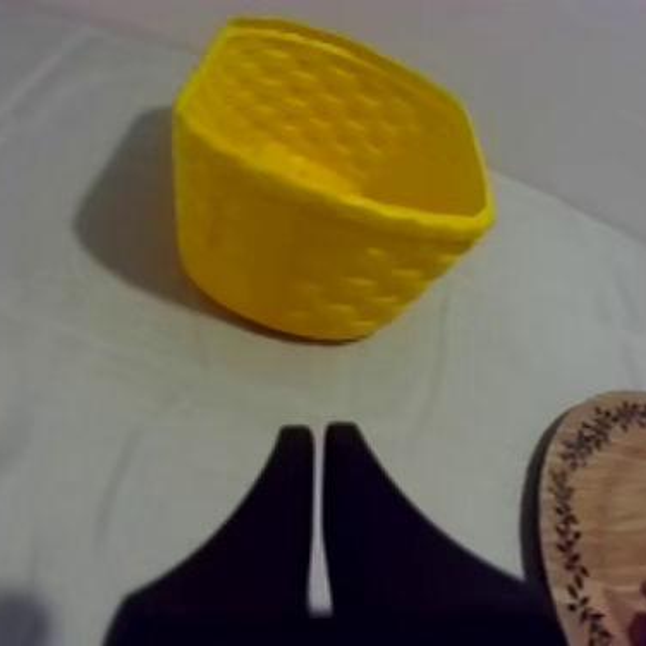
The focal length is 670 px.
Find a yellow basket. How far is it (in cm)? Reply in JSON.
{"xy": [335, 203], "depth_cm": 32.7}
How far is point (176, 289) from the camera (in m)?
0.414
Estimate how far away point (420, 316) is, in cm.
48.2
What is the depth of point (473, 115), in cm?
67.2
